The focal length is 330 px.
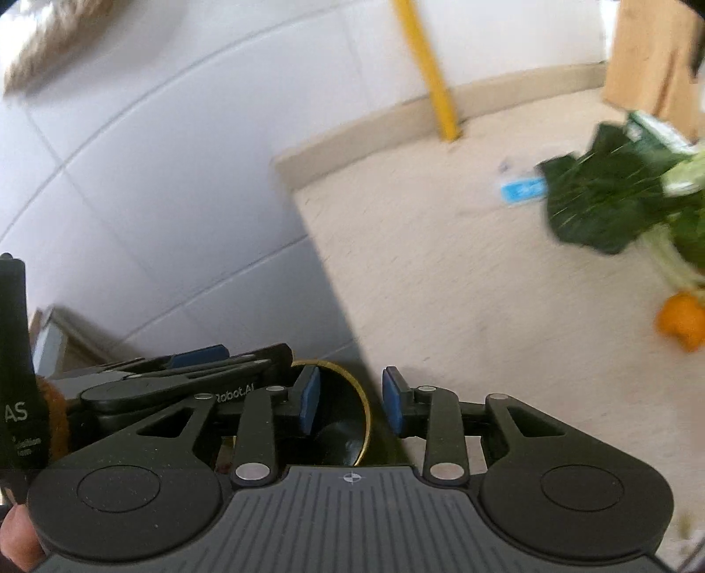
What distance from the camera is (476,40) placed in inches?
11.06

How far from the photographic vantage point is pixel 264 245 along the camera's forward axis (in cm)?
39.7

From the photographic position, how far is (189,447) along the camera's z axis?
0.061 meters

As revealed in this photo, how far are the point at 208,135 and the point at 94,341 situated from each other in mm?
353

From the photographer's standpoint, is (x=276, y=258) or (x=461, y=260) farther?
(x=276, y=258)

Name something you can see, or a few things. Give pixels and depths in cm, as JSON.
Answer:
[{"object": "speckled beige countertop", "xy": [463, 273], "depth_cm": 20.1}]

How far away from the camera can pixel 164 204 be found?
1.019 ft

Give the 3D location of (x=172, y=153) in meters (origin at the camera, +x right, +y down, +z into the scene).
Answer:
(-0.182, -0.147, 0.276)

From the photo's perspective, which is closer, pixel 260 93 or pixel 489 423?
pixel 489 423

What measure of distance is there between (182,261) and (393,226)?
0.886 feet

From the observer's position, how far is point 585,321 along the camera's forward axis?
0.508 ft

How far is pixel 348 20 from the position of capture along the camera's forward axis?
239 mm

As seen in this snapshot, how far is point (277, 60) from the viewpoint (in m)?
0.251

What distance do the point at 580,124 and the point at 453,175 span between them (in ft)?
0.610

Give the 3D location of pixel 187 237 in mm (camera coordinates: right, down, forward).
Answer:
(-193, -71, 349)

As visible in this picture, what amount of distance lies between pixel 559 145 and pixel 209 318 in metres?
0.487

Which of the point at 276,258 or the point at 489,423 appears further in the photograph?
the point at 276,258

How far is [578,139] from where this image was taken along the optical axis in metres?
0.248
